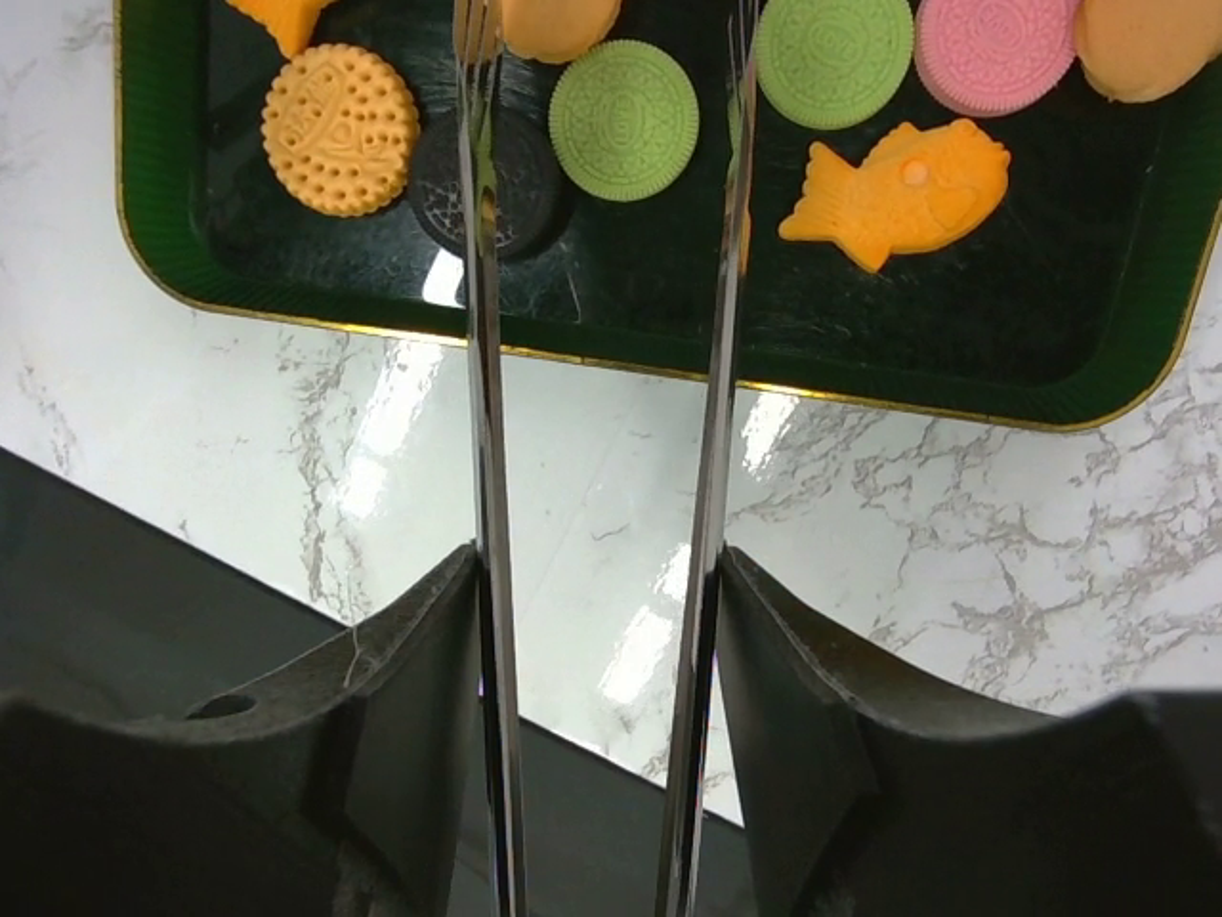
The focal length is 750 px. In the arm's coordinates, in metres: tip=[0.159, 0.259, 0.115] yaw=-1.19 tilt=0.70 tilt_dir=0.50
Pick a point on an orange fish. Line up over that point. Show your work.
Orange fish: pixel (898, 188)
Where the gripper would land: (633, 467)
Gap right in the picture: about 0.076 m
Gap up in the picture: about 0.085 m
Picture right, in the arm's axes = (cos(yaw), sin(yaw)) = (cos(-1.19), sin(-1.19)) = (0.372, -0.928)
Picture up, in the arm's axes = (-sin(yaw), cos(yaw)) = (0.928, 0.372)
Move = gap right * picture right + gap up * picture up = 0.076 * (0.372, -0.928) + 0.085 * (0.928, 0.372) = (0.107, -0.039) m
Goal = tip + move = (0.159, 0.259) + (0.107, -0.039) = (0.266, 0.220) m
Distance to move = sqrt(0.107^2 + (-0.039)^2) = 0.114 m
Lined up before moving (within 0.02 m)? 0.114 >= 0.02, so no
